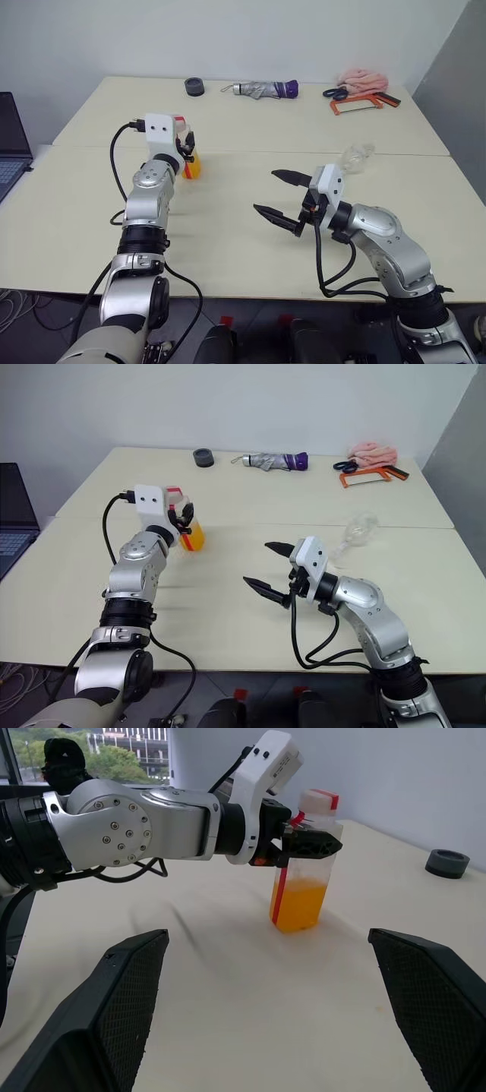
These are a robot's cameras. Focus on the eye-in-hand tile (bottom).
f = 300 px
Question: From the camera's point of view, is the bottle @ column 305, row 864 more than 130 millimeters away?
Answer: yep

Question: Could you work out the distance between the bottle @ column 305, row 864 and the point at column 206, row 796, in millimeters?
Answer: 123

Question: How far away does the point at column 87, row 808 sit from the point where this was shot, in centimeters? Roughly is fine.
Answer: 20

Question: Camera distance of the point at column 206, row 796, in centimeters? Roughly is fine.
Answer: 25

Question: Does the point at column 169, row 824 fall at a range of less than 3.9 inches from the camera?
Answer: nope

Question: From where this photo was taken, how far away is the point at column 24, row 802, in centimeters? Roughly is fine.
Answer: 21

